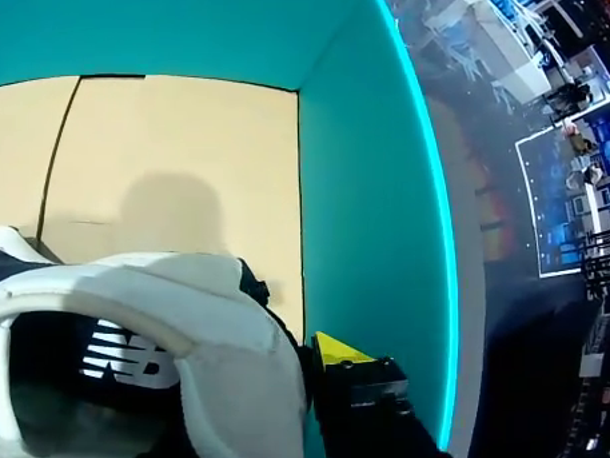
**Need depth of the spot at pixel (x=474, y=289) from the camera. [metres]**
0.325

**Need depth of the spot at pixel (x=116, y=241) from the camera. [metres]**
0.167

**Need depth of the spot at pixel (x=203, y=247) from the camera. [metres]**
0.191

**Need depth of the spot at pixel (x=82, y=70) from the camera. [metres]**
0.159

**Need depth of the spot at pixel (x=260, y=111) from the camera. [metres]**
0.233

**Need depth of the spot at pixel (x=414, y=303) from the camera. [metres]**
0.111

